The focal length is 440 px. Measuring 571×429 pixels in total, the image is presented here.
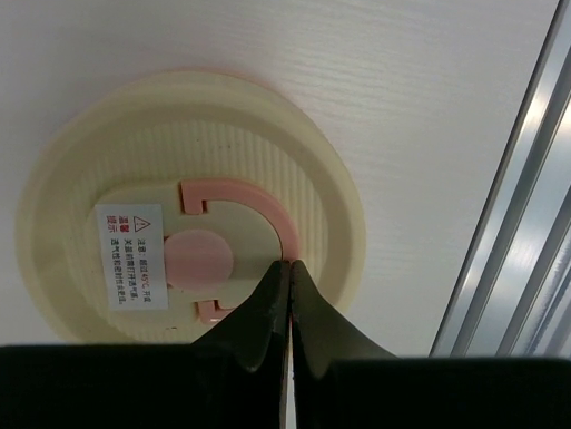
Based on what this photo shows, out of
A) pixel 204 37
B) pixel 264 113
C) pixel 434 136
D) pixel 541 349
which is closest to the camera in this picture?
pixel 264 113

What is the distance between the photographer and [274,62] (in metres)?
0.182

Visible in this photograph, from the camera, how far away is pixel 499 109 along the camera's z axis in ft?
0.664

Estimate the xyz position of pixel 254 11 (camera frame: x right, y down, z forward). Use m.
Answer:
(-0.013, -0.081, 0.174)

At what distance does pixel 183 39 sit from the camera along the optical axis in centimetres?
17.5

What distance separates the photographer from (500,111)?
203mm

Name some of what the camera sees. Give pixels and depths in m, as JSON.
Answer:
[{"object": "pink handle", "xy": [248, 200], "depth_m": 0.138}]

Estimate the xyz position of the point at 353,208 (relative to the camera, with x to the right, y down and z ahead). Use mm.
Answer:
(22, -2, 143)

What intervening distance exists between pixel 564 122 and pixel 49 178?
0.222 meters

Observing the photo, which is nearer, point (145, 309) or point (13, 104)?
point (145, 309)

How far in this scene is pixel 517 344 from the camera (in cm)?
26.4

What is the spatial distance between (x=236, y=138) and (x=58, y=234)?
64 millimetres

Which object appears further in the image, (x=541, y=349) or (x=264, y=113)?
(x=541, y=349)

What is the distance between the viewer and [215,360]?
3.9cm

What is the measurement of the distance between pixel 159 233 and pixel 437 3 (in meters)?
0.146

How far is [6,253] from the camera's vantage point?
0.668ft

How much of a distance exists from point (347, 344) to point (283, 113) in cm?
7.3

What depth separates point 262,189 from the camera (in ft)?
0.457
